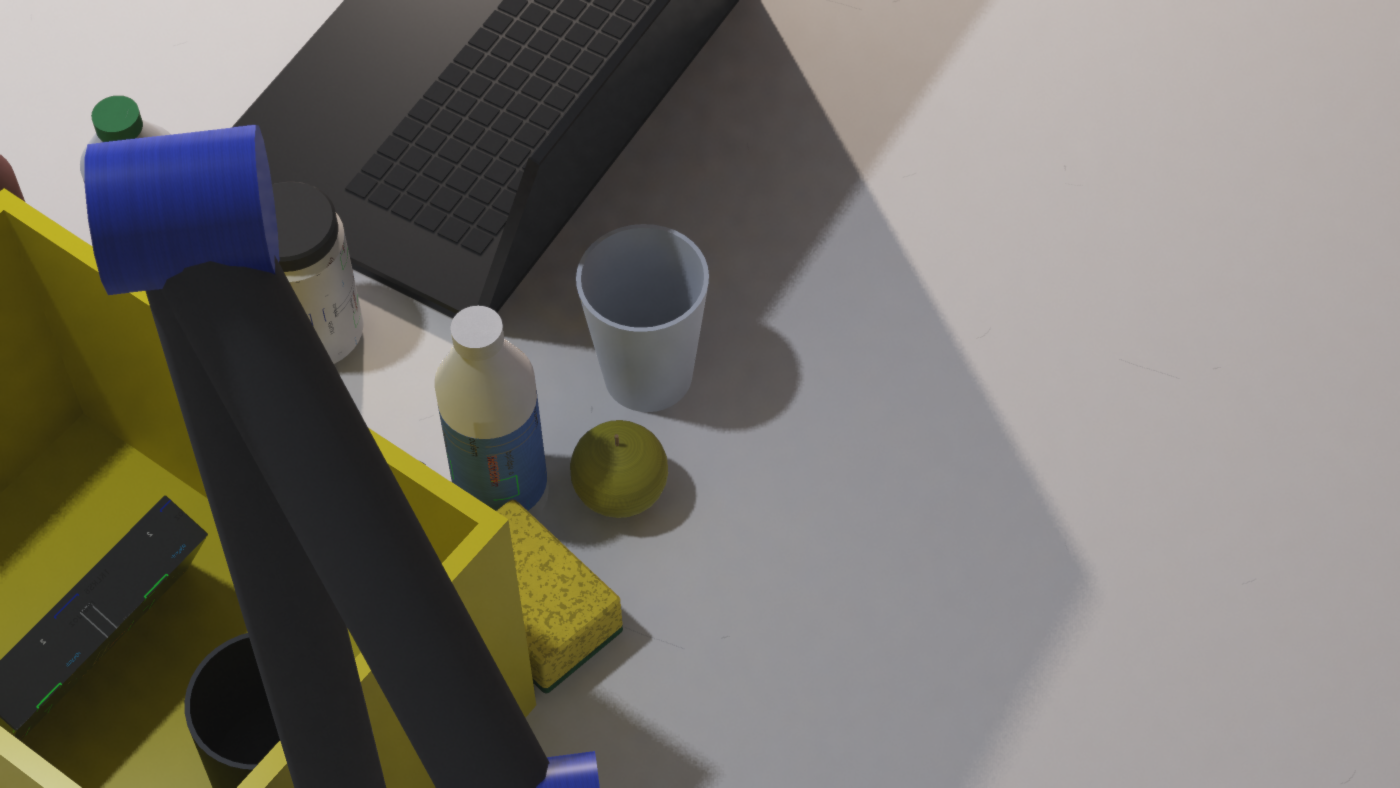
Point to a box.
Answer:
(95, 615)

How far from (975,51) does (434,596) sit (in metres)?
1.028

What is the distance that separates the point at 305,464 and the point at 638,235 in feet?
2.475

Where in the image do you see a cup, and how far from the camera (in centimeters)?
(642, 296), 168.2 centimeters

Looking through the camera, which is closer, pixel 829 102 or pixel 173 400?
pixel 173 400

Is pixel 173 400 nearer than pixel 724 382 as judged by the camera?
Yes

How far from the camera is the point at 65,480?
5.455 ft

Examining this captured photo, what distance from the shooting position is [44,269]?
153.9cm

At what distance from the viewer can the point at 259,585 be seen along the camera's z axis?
1050 millimetres

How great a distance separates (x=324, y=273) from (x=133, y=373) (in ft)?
0.450

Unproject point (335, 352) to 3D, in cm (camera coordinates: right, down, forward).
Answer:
(-23.8, -2.7, 169.7)

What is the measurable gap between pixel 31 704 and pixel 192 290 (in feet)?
2.182

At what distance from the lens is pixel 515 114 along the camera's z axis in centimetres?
181.2

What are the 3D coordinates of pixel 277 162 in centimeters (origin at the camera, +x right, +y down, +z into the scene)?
(-29.1, -16.0, 179.2)

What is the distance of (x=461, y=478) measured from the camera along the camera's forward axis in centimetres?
159.9

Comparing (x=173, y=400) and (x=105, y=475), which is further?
(x=105, y=475)

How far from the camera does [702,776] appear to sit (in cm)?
154.5

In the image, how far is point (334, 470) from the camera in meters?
0.903

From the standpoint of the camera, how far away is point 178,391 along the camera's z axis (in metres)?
0.964
